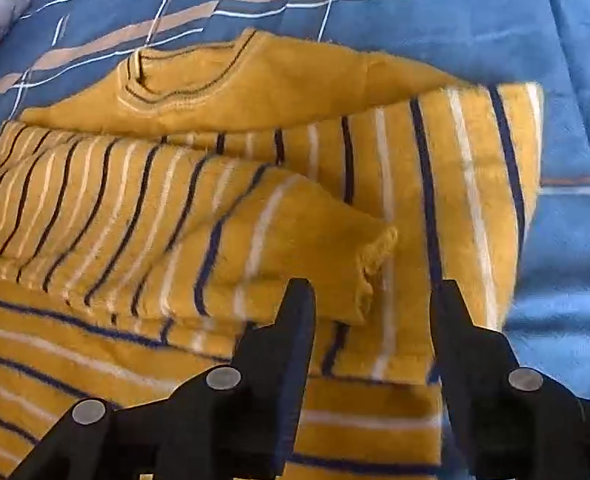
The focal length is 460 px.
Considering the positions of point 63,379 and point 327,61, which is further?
point 327,61

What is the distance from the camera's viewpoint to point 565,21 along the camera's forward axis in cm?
24.5

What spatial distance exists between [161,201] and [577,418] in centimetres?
23.4

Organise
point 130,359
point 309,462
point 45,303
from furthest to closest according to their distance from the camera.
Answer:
point 45,303 → point 130,359 → point 309,462

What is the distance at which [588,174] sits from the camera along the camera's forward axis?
0.644 ft

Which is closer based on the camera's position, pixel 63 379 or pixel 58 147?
pixel 63 379

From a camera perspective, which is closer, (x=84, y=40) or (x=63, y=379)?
(x=63, y=379)

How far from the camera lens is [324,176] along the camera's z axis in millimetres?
240

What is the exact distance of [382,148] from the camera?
23.0cm

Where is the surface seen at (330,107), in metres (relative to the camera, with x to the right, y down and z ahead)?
(0.021, -0.080, 0.268)

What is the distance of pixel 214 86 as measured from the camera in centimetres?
31.0

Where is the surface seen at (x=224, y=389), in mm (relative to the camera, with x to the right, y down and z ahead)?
(-14, 28, 82)

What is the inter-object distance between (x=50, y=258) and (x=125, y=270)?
0.075 metres

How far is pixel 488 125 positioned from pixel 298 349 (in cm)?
16.4

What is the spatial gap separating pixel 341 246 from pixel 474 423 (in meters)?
0.129

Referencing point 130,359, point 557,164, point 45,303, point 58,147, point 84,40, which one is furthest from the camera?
point 84,40

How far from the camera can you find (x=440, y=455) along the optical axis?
16.6 centimetres

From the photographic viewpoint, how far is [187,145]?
0.971ft

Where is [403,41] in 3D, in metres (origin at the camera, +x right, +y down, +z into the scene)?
(0.074, -0.137, 0.289)

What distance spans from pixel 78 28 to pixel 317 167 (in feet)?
1.429

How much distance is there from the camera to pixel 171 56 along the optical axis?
363 millimetres

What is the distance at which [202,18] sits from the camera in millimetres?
396

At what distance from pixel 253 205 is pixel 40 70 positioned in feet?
1.377
